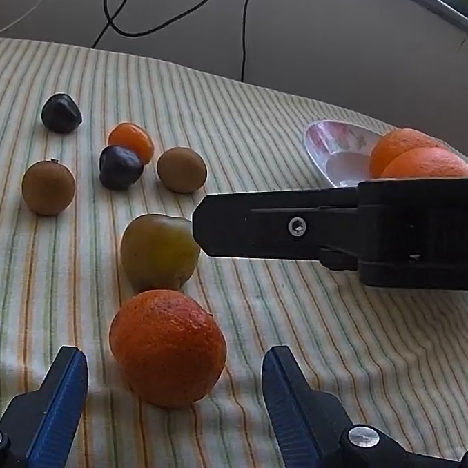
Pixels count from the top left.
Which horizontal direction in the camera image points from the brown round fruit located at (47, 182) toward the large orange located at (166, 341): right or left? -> Right.
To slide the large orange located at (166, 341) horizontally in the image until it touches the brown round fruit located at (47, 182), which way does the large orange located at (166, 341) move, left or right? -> Left.
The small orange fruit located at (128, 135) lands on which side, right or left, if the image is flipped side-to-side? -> Right.
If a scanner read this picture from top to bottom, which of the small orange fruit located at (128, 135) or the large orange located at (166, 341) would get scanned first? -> The small orange fruit.
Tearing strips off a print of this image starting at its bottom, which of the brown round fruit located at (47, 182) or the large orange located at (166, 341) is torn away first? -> The large orange.
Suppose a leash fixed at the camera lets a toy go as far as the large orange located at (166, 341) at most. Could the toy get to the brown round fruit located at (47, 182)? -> No.
